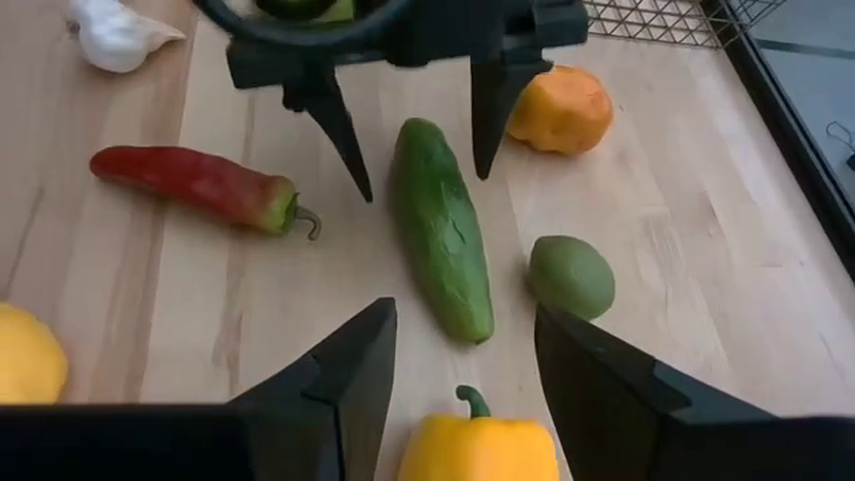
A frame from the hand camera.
end effector aim correction toward the yellow pepper located at x=477, y=448 - 0.4 inches right / 3.6 inches down.
end effector approach offset of the yellow pepper located at x=477, y=448 - 1.8 inches.
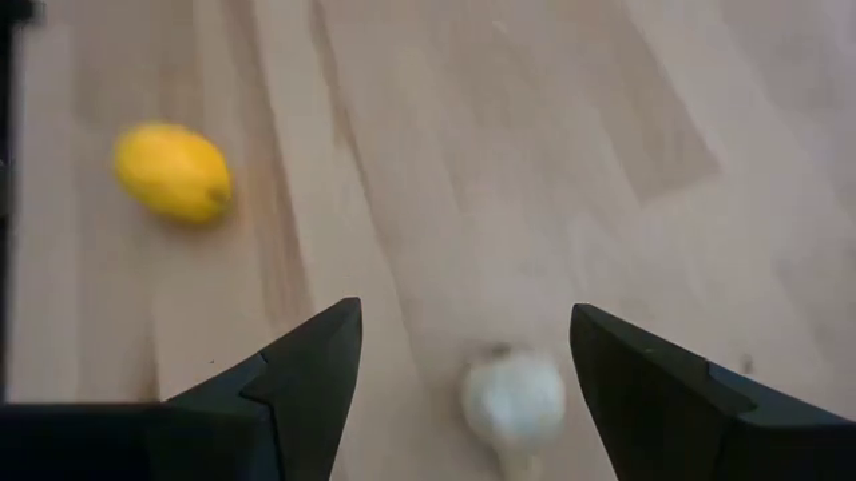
end effector aim correction toward the garlic - 0.9 inches right / 2.5 inches down.
end effector approach offset of the garlic - 1.7 inches.
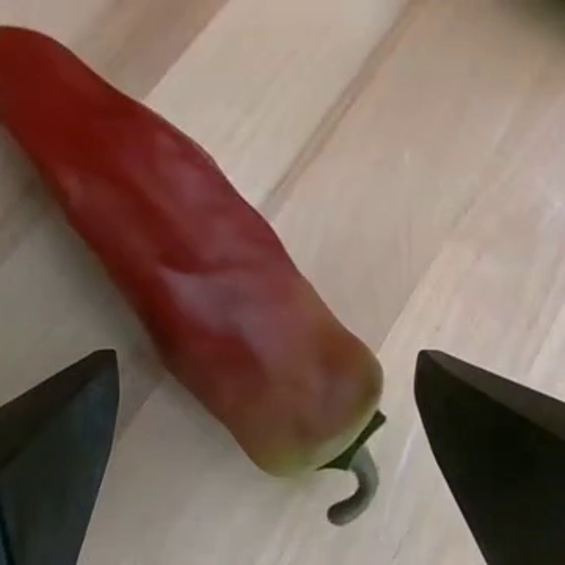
end effector aim correction toward the red chilli located at x=184, y=269 - 0.7 inches left / 0.9 inches up.
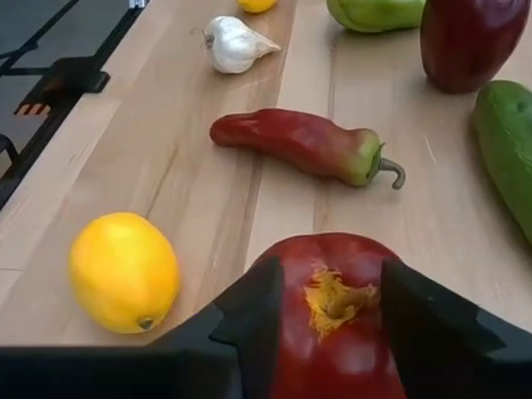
end effector aim correction toward the stem located at x=339, y=302 - 0.0 inches right / 0.4 inches down.
